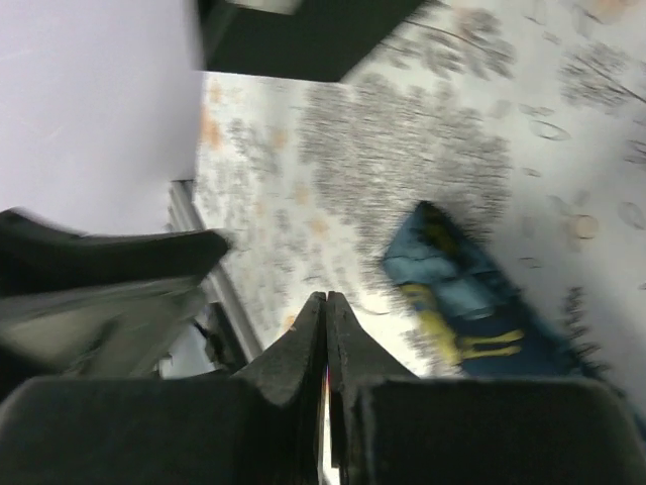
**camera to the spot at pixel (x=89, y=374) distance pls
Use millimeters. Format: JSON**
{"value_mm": 169}

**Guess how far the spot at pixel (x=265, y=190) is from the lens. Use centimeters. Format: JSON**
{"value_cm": 32.9}

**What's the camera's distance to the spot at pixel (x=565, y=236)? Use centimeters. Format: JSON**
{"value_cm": 13.6}

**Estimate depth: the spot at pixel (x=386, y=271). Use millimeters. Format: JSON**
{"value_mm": 177}

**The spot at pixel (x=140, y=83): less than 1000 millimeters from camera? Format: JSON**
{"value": true}

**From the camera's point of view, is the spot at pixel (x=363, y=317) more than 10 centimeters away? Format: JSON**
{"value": true}

